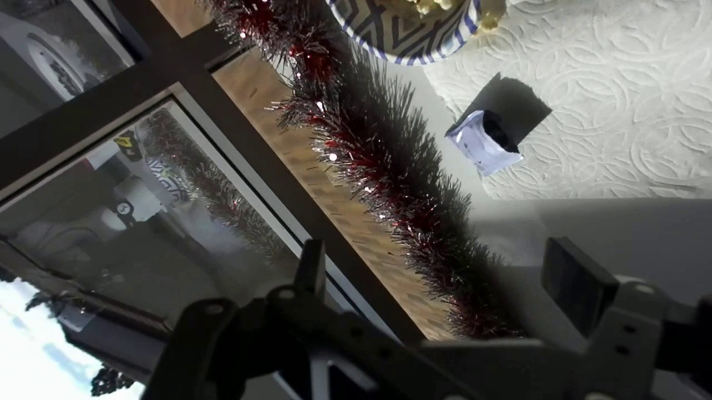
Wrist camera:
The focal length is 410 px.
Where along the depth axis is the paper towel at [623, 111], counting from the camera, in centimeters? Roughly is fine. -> Looks like 30 cm.
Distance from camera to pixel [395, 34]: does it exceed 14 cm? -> yes
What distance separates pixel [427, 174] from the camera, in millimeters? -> Roughly 474 mm from the viewpoint.
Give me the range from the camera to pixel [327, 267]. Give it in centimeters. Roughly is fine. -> Somewhere near 71 cm.
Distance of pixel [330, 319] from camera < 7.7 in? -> yes
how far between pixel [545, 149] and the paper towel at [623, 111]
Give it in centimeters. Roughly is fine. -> Close to 7 cm.
